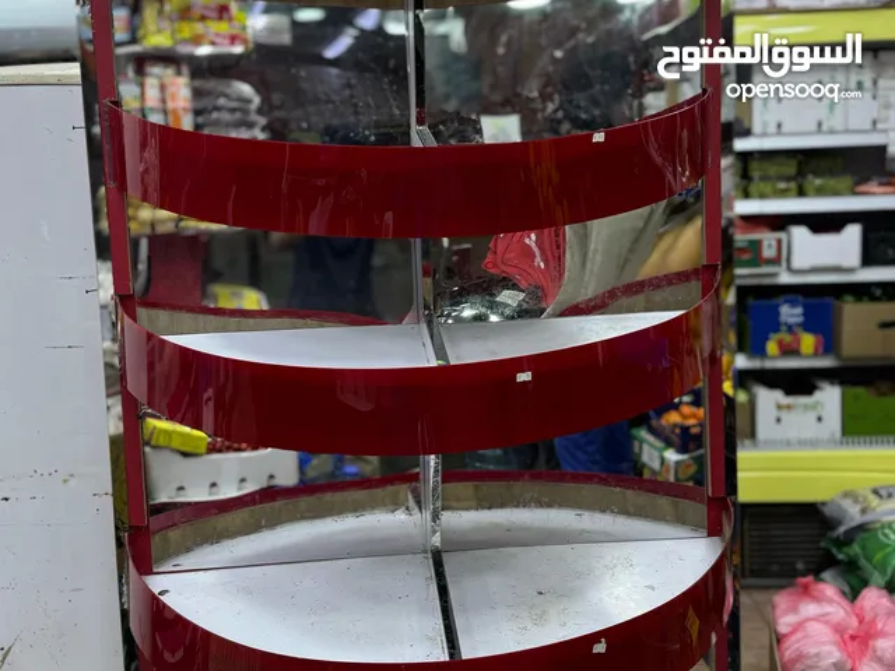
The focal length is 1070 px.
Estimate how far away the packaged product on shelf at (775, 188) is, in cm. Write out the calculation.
Endpoints: (747, 188), (798, 188)
Real size ≈ 18.2 cm
Apparent size = 798 - 747 = 51 px
Depth = focal length × real size / apparent size = 1070 × 18.2 / 51 = 381.8 cm
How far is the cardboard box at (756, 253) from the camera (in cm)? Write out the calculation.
Endpoints: (733, 253), (786, 253)
Real size ≈ 18.7 cm
Apparent size = 786 - 733 = 53 px
Depth = focal length × real size / apparent size = 1070 × 18.7 / 53 = 377.5 cm
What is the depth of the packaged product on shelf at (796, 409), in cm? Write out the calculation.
Endpoints: (753, 413), (842, 412)
Real size ≈ 32.3 cm
Apparent size = √((842 - 753)² + (413 - 412)²) = 89 px
Depth = focal length × real size / apparent size = 1070 × 32.3 / 89 = 388.3 cm
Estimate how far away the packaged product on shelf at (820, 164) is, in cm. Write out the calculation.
Endpoints: (802, 164), (844, 164)
Real size ≈ 15.3 cm
Apparent size = 844 - 802 = 42 px
Depth = focal length × real size / apparent size = 1070 × 15.3 / 42 = 389.8 cm
